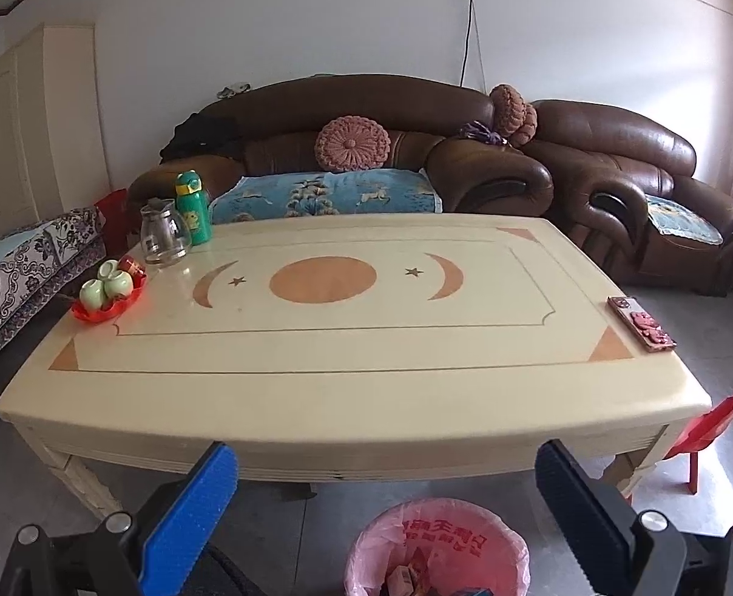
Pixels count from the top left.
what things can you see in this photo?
there's a cream table, brown sofas, round pink cushions, a green bottle, a glass jug, a red dish with cups, and a bin with a pink liner.
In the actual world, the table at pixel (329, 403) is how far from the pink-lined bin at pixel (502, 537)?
13.2 in
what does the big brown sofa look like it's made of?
it looks like it's made of leather or something leather-like.
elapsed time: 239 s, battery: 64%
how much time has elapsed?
239 seconds have elapsed.
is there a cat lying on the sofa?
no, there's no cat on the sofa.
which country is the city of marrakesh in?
marrakesh is in morocco.
